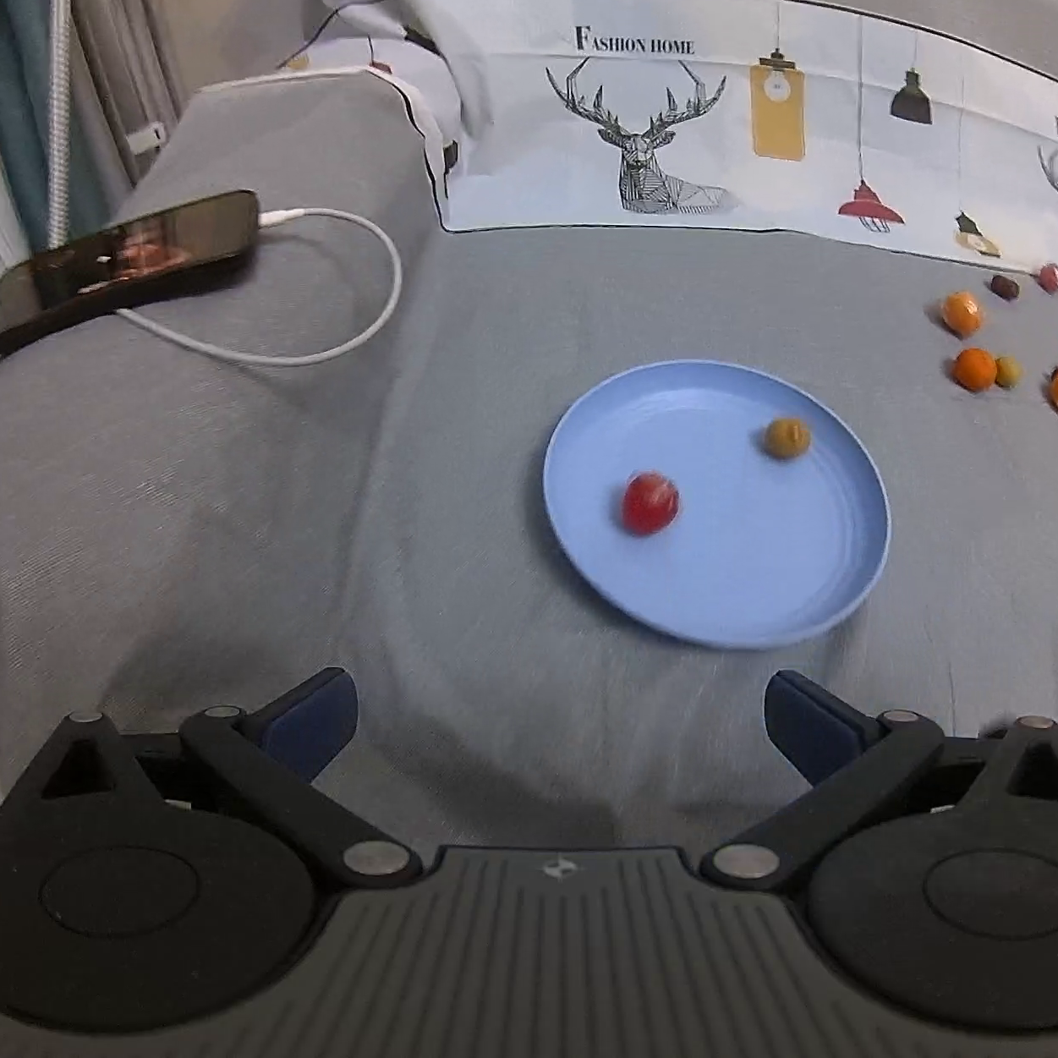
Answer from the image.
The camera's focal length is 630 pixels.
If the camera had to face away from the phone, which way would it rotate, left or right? Right
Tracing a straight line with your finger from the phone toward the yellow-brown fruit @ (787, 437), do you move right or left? Right
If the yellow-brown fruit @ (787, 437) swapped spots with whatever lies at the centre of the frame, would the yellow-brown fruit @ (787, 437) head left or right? Left
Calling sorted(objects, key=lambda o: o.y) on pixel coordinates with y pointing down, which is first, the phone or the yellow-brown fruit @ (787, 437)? The phone
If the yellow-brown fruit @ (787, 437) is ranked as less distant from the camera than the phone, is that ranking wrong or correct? Wrong
